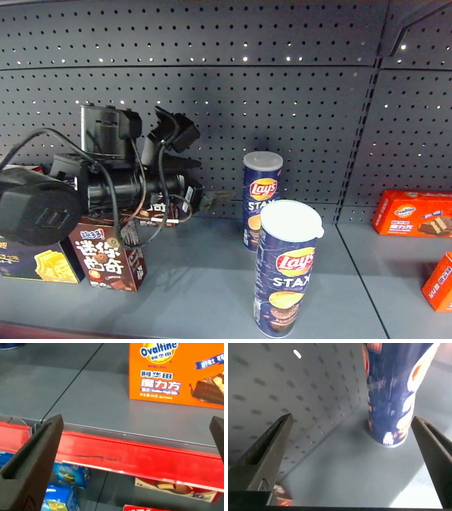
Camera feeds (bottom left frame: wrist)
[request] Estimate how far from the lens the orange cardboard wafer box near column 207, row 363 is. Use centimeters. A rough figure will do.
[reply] 21 cm.
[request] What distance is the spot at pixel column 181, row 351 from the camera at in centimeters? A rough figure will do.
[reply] 21 cm.
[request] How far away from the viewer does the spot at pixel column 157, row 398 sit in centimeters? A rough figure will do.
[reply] 26 cm.
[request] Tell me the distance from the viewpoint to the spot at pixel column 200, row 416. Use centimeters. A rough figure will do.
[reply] 24 cm.
